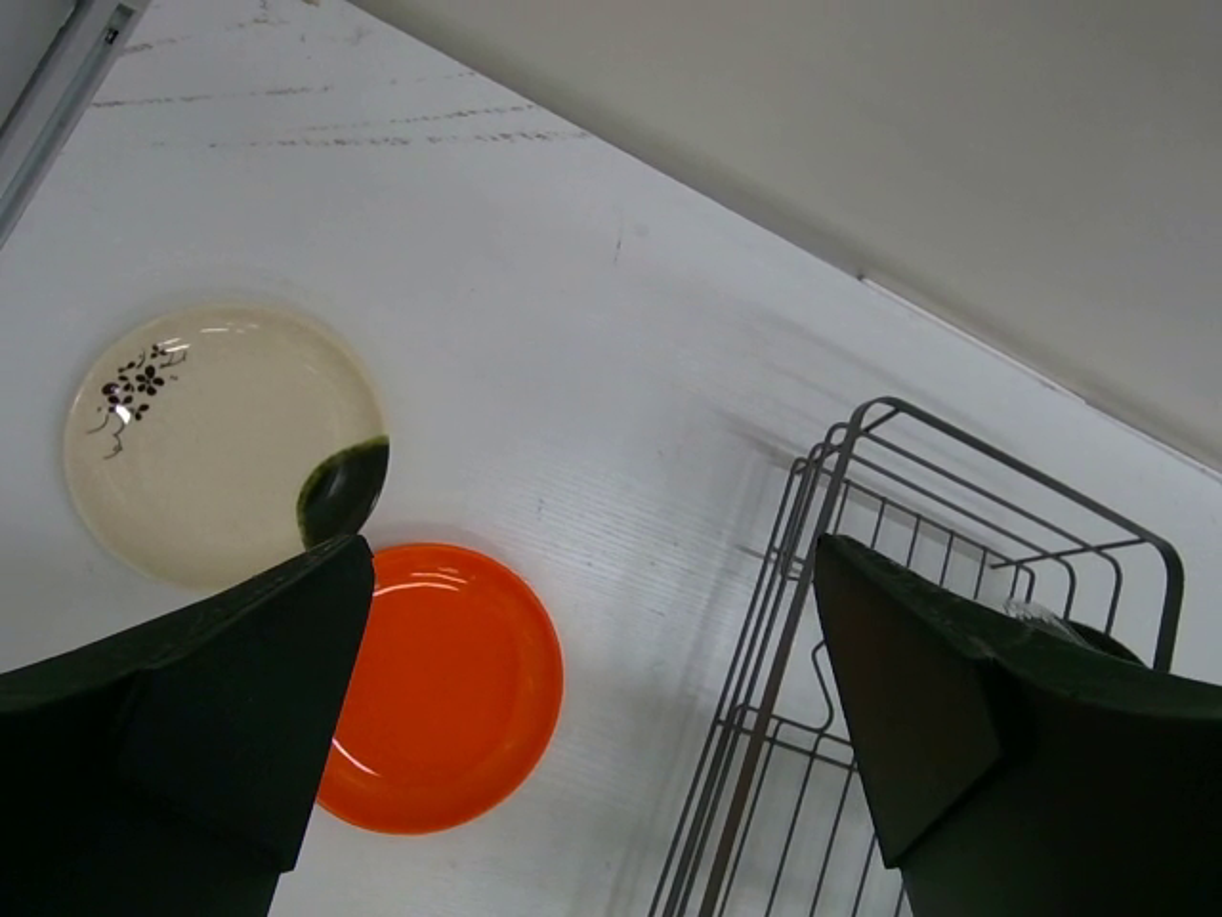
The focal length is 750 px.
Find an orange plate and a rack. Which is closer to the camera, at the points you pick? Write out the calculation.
Orange plate: at (451, 707), depth: about 40.9 cm
Rack: at (774, 835), depth: about 46.4 cm
Comparison: 40.9 < 46.4
Closer to the camera: orange plate
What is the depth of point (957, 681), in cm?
8.5
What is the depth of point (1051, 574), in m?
0.56
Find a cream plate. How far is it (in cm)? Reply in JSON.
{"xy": [226, 447], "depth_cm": 39.2}
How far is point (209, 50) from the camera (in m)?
0.42
